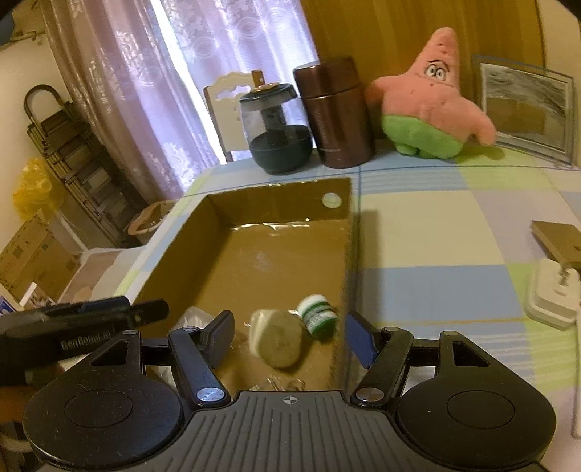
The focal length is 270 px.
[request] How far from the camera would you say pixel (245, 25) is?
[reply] Roughly 97.4 cm.
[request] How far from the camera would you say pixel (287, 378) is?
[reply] Roughly 22.3 cm.
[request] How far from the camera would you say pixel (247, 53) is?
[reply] Roughly 108.0 cm.
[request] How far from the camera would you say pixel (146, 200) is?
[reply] Roughly 194.4 cm.
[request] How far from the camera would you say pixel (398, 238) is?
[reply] Roughly 30.6 cm.
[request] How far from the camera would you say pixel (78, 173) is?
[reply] Roughly 148.0 cm.
